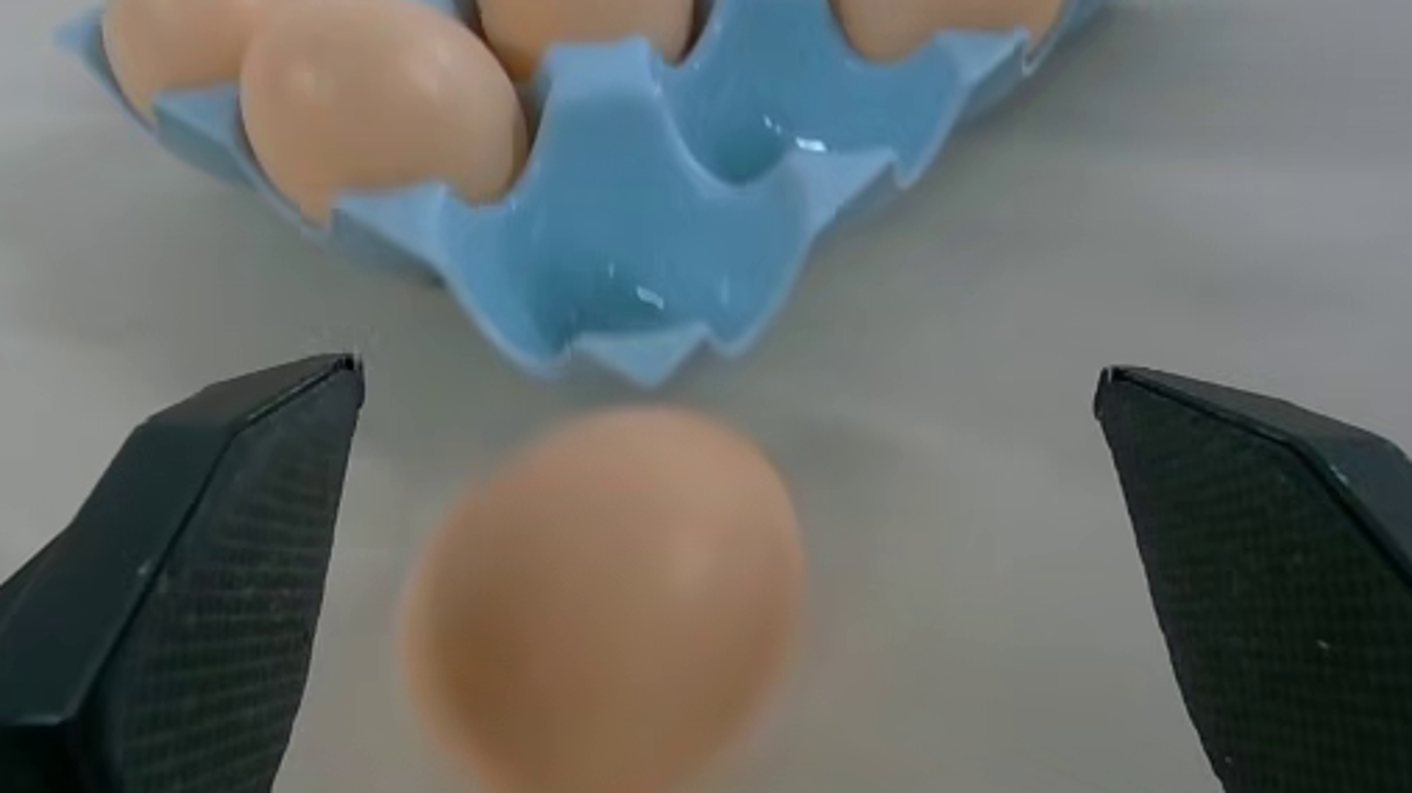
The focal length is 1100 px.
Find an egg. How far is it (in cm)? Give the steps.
Pixel: (597, 619)
Edge pixels: (454, 750), (774, 465)
Apparent size = sqrt((774 - 454)**2 + (750 - 465)**2) = 429 px
Physical size ~ 4.3 cm
Distance = focal length * physical size / apparent size = 1100 * 4.3 / 429 = 11.0 cm
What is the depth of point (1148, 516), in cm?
9.5
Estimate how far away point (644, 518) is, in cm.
10.6
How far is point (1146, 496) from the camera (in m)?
0.10
